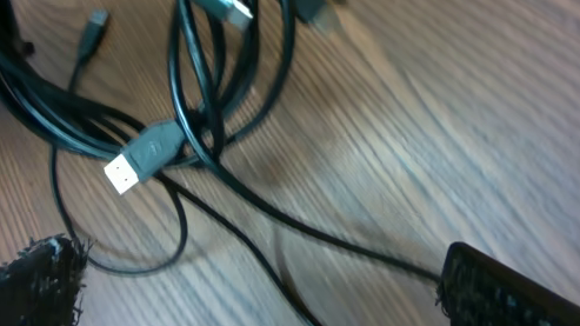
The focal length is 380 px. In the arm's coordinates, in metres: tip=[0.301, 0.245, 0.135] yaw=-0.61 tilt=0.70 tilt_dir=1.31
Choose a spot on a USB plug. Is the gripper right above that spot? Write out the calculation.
USB plug: at (151, 151)
Going straight down, the gripper lands at: (335, 230)
Gap right in the picture ~ -0.059 m
Gap up in the picture ~ 0.034 m
Picture right, in the arm's axes = (cos(yaw), sin(yaw)) = (cos(-0.61), sin(-0.61)) = (0.820, -0.573)
Picture up, in the arm's axes = (-sin(yaw), cos(yaw)) = (0.573, 0.820)
Move = gap right * picture right + gap up * picture up = -0.059 * (0.820, -0.573) + 0.034 * (0.573, 0.820) = (-0.029, 0.062) m
Target = tip + move = (0.301, 0.245) + (-0.029, 0.062) = (0.272, 0.307) m
Length of the move = sqrt((-0.029)**2 + 0.062**2) = 0.068 m
Lined up (within 0.02 m)? 0.068 >= 0.02, so no
